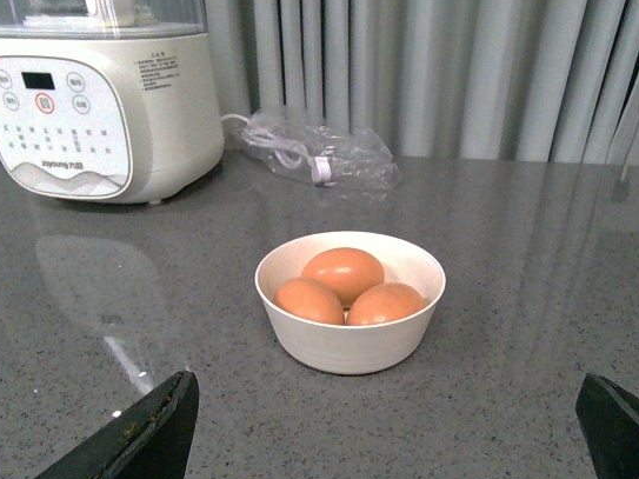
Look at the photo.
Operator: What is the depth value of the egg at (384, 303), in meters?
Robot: 0.271 m, roughly.
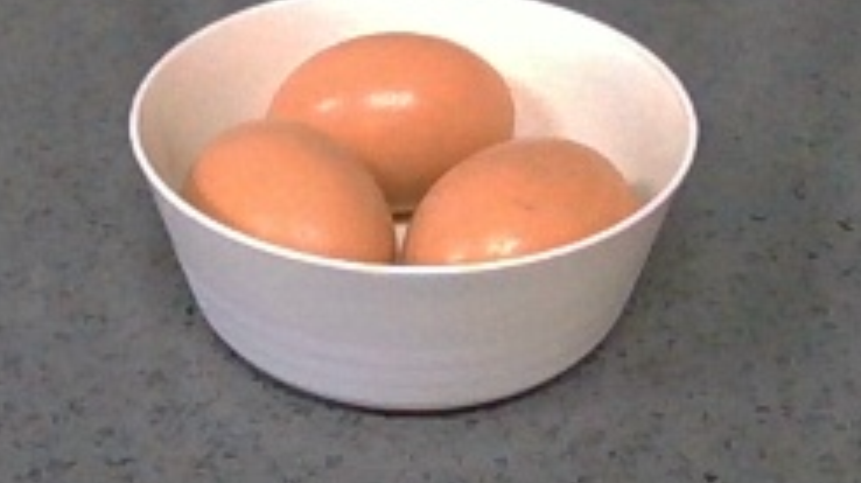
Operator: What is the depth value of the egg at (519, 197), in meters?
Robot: 0.271 m, roughly.
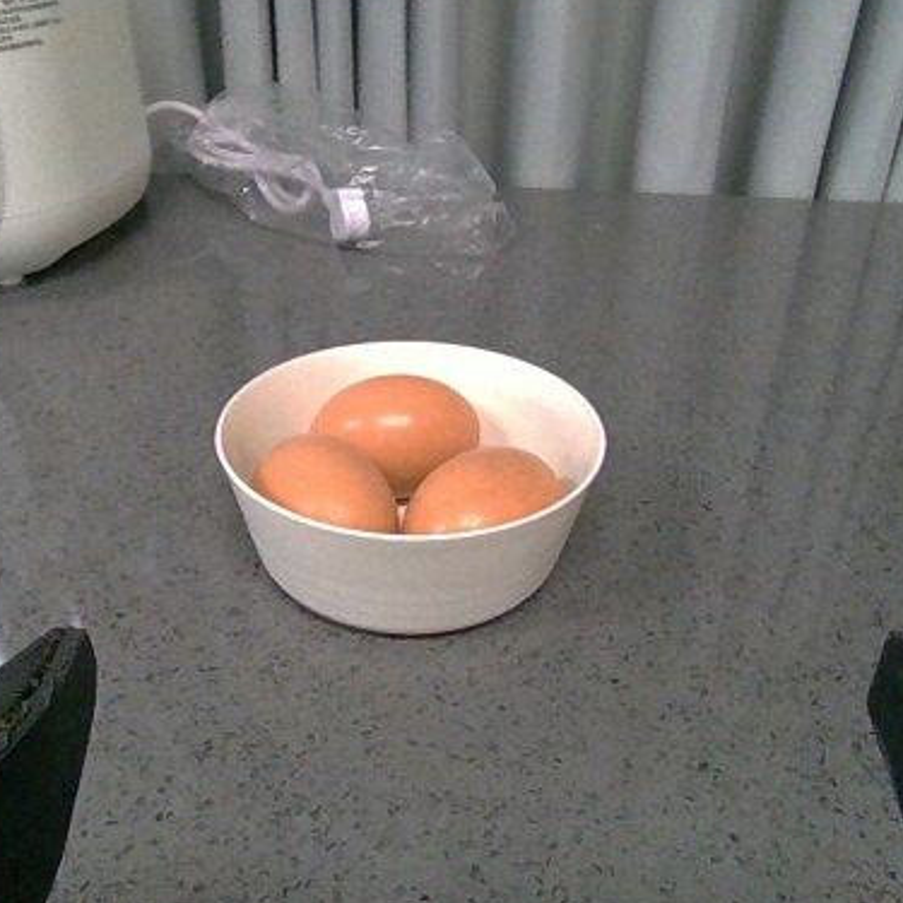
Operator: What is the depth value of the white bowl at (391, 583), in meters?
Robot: 0.261 m, roughly.
